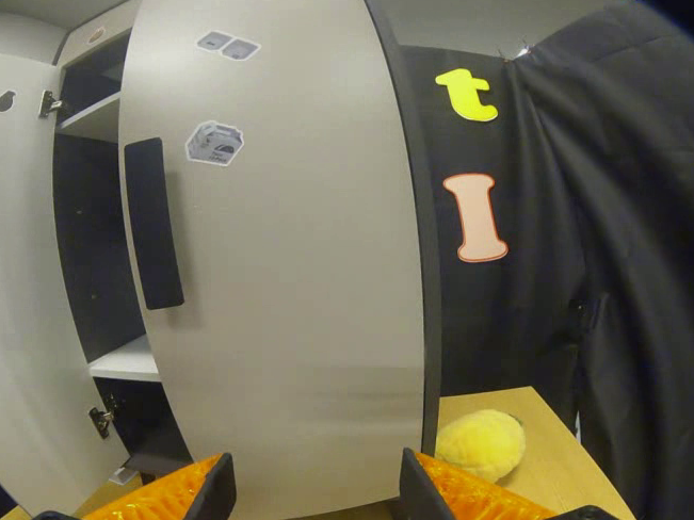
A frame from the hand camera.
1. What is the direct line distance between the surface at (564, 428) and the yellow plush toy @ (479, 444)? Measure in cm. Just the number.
29.4
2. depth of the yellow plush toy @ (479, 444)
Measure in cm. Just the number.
45.5
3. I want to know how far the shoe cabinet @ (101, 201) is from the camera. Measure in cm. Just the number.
49.2
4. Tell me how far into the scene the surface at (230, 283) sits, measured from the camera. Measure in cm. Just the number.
27.2
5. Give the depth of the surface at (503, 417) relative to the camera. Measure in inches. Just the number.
20.8
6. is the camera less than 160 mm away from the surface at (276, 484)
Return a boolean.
false
